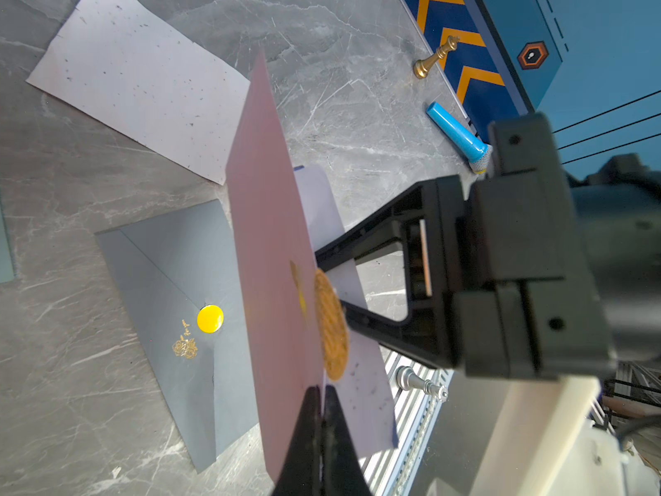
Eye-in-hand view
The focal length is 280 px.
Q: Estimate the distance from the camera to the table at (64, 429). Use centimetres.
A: The depth is 21.1cm.
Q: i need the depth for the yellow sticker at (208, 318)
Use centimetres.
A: It's 27.4cm away.
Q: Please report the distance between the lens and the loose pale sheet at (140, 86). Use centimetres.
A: The loose pale sheet at (140, 86) sits about 26.2cm away.
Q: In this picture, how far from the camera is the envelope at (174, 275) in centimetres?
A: Approximately 26.1cm.
